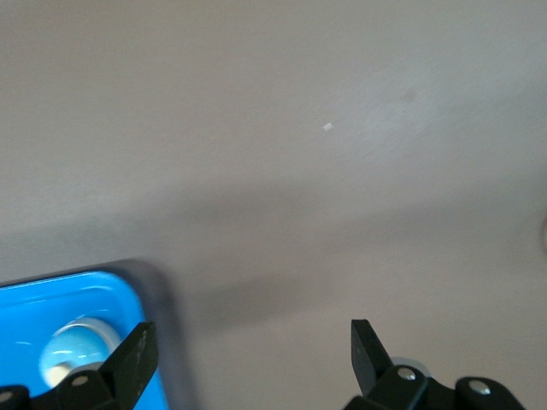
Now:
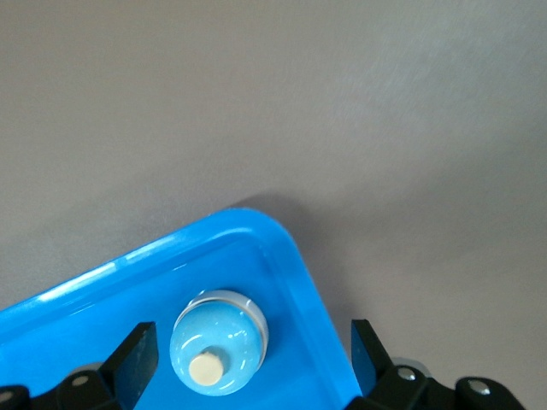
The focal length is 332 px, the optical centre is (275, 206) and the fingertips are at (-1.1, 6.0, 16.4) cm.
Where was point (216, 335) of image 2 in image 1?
[74, 353]
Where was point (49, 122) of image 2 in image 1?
out of view
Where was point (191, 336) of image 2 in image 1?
[57, 349]
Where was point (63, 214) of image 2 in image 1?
out of view
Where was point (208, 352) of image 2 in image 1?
[65, 364]
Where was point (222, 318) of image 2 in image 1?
[83, 341]
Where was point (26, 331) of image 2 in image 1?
out of view
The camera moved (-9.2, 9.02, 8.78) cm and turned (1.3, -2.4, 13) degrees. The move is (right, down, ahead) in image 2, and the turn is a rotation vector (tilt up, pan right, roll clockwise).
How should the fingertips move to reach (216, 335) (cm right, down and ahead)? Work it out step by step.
Match in image 1: (74, 353)
Lens distortion: small
With the camera's turn undone = (74, 353) rotated by (-1.3, 2.4, -13) degrees = (128, 398)
Disparity in x = 128 - 216 = -88 px
Pixels from centre = 128 - 275 = -147 px
Depth = (focal length * move right - pixels from centre * move ahead) / disparity = (332 * (-9.2) - (-147) * 8.78) / (-88) = (-3054.4 - (-1290.66)) / (-88) = -1763.74 / (-88) = 20.0 cm
Right of the camera = (x - centre x) * depth / focal length = (216 - 275) * 20.0 / 332 = -3.6 cm
Down from the camera = (y - centre y) * depth / focal length = (335 - 206) * 20.0 / 332 = 7.8 cm
Offset = (right, down, depth) - fingertips = (-3.6, 7.8, 20.0) - (-1.1, 6.0, 16.4) = (-2.5, 1.8, 3.6) cm
Between the fingers? no
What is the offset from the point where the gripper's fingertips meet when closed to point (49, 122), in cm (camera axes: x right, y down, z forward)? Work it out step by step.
Match in image 1: out of view, so can't triangulate
Depth ~ 22.5 cm
Right of the camera ~ -15.6 cm
Down from the camera ~ -5.8 cm
Offset = (right, down, depth) - fingertips = (-15.6, -5.8, 22.5) - (-1.1, 6.0, 16.4) = (-14.5, -11.8, 6.1) cm
Between the fingers? no
